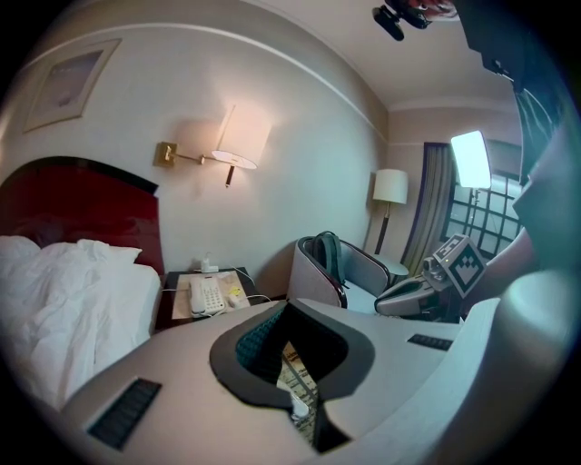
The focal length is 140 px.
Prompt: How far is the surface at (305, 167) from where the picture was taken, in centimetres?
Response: Around 103.2 centimetres.

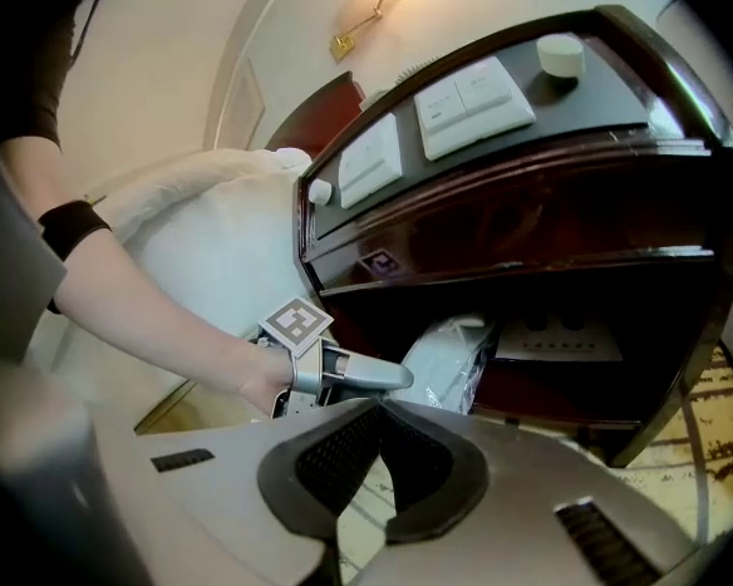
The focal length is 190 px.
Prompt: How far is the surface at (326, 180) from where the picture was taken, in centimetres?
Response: Around 25.4 centimetres.

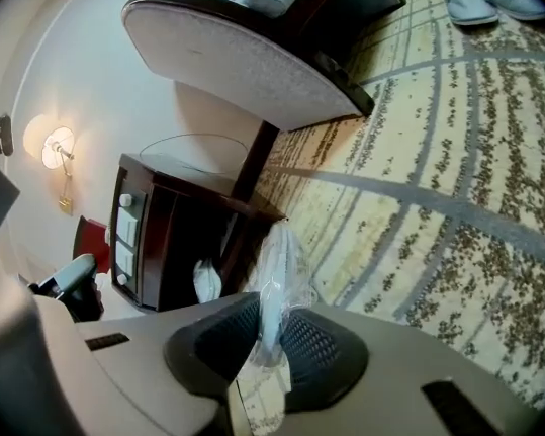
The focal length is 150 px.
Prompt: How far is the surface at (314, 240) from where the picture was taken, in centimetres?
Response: Around 32.6 centimetres.

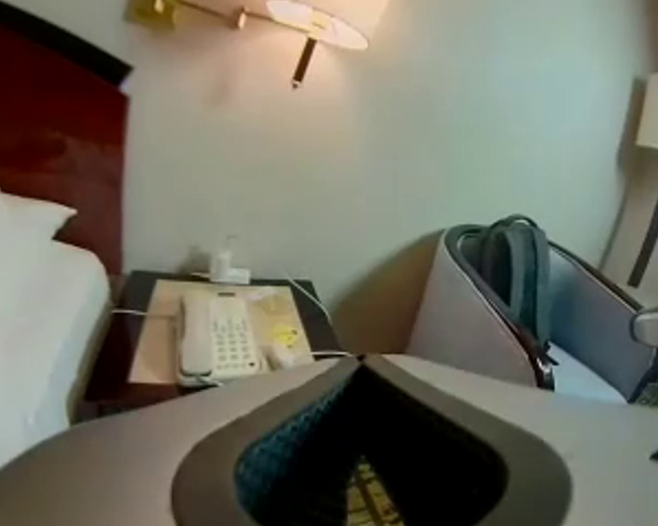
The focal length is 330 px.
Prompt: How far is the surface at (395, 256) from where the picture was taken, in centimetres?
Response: Around 111.7 centimetres.

